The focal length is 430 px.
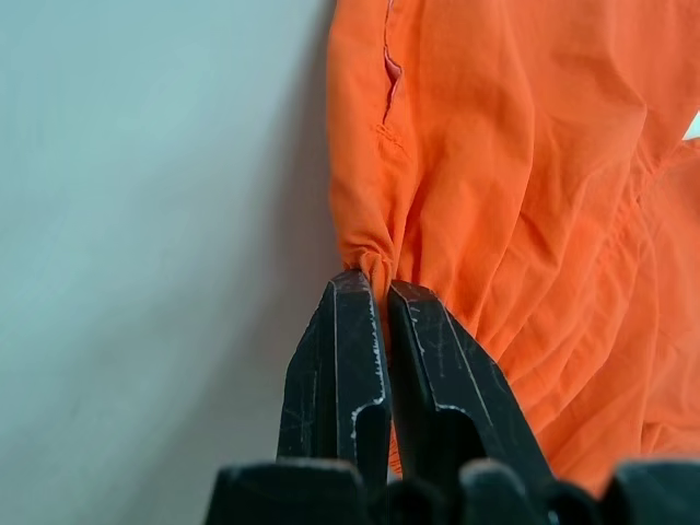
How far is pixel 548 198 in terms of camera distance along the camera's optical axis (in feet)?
0.435

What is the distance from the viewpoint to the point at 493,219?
116 mm

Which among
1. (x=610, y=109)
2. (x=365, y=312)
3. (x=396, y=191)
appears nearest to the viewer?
(x=365, y=312)

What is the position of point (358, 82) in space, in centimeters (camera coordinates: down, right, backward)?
(-4.3, 0.3, -10.3)

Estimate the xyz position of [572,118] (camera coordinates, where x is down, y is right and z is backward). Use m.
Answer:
(-0.048, 0.077, -0.144)

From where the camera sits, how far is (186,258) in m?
0.127

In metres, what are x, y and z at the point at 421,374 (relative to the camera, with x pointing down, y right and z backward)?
(0.017, 0.011, -0.064)

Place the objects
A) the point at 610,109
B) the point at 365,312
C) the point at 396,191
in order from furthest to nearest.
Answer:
the point at 610,109
the point at 396,191
the point at 365,312

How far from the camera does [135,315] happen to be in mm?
122

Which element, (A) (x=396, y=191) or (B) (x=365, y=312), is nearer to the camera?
(B) (x=365, y=312)

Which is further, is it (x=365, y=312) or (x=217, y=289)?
(x=217, y=289)

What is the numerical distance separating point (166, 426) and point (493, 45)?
0.474 feet

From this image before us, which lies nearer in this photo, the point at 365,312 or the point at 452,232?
the point at 365,312

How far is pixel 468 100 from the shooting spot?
11.8 cm

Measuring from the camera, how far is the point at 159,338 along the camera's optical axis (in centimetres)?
12.5

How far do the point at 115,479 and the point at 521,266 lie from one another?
13.2cm

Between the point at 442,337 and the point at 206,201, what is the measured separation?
0.285 ft

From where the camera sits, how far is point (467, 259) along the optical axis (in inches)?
4.45

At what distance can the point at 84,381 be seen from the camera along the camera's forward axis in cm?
11.7

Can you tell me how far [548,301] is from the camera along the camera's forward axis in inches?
5.21

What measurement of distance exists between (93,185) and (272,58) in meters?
0.064

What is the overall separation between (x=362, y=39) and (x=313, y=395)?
3.38 inches
